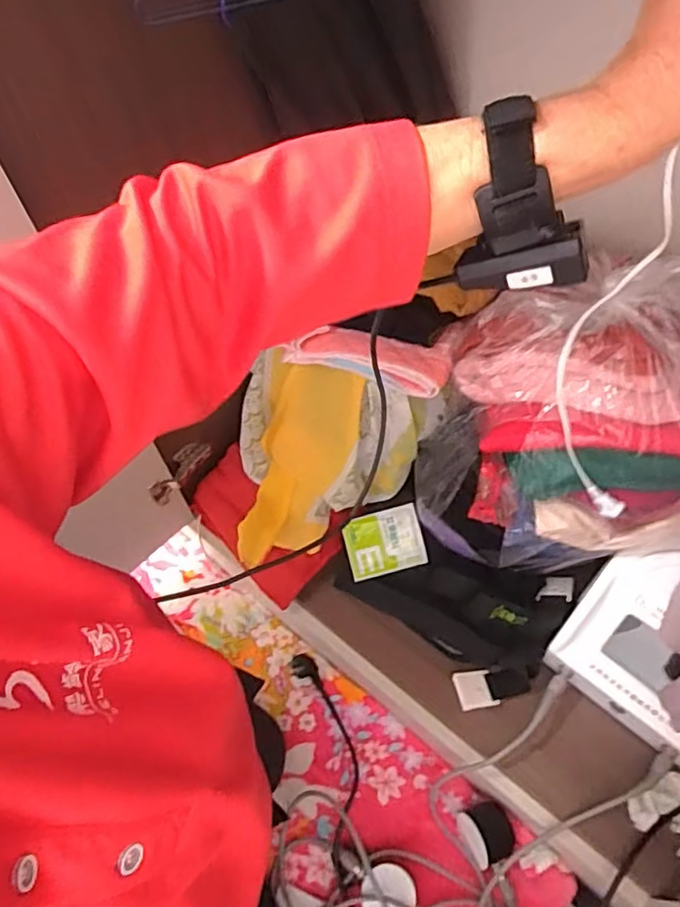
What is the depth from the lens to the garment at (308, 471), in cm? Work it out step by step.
Opposite edges: (293, 364), (252, 567)
True span across the line of sight ≈ 30.3 cm
Span in pixels = sqrt((293 - 252)^2 + (567 - 364)^2) = 207 px
Focal length ≈ 610 px
Depth = focal length * true span / span in pixels = 610 * 30.3 / 207 = 89.3 cm
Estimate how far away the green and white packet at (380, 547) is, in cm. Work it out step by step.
Opposite edges: (346, 552), (421, 531)
True span across the line of sight ≈ 11.3 cm
Span in pixels = sqrt((421 - 346)^2 + (552 - 531)^2) = 78 px
Depth = focal length * true span / span in pixels = 610 * 11.3 / 78 = 88.4 cm
